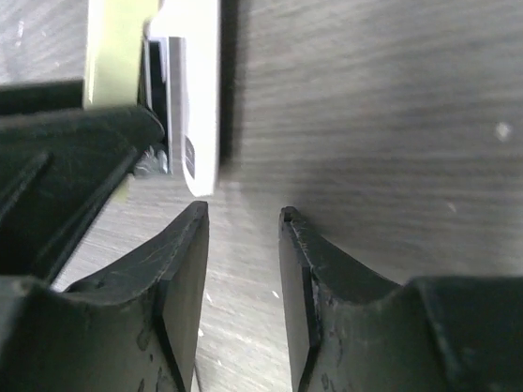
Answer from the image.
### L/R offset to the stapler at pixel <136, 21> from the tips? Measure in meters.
About 0.033 meters to the left, I think.

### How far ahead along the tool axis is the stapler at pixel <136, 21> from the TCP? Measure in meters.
0.035 meters in the pointing direction.

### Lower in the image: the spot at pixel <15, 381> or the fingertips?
In the image, the spot at pixel <15, 381> appears lower than the fingertips.

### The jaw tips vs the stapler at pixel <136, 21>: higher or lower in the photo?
The jaw tips are lower in the photo.

